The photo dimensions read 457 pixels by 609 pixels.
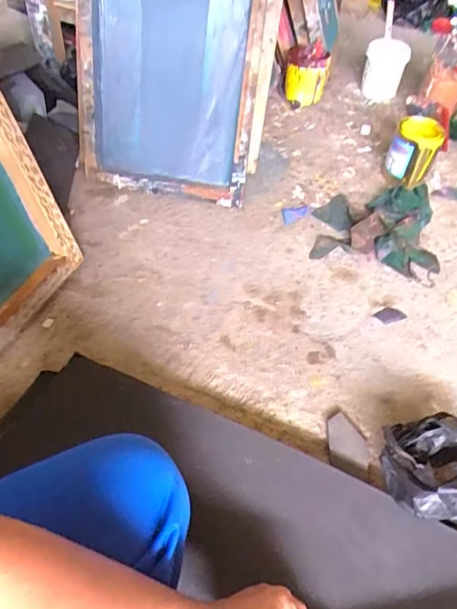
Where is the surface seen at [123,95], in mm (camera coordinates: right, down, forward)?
(-216, -431, 999)

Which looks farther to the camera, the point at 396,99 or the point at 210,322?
the point at 396,99

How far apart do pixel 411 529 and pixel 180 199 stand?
0.763 metres

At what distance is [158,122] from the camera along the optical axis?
1045 mm

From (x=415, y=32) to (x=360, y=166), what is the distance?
897 millimetres

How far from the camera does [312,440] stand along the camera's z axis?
0.707m

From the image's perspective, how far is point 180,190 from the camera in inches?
42.16

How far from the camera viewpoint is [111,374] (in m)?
0.729

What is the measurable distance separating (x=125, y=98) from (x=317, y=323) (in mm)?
609

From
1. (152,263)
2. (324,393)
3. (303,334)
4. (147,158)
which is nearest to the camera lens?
(324,393)

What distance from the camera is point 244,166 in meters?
1.000

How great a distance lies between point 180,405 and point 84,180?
59.6cm

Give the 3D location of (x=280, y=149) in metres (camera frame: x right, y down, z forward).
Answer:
(0.131, -0.389, 1.216)

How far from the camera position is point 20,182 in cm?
78.3

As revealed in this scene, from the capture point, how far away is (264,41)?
95.2cm

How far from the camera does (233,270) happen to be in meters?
0.940

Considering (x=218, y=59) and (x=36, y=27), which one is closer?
(x=218, y=59)

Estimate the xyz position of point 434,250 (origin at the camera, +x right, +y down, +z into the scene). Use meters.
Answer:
(0.422, -0.111, 0.992)

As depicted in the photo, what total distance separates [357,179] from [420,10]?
92.9 centimetres

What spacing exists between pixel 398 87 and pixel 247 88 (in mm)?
683

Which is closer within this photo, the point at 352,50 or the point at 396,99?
the point at 396,99

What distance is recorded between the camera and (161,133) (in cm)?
105.8

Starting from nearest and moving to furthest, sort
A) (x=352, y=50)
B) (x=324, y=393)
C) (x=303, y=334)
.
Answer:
(x=324, y=393) < (x=303, y=334) < (x=352, y=50)
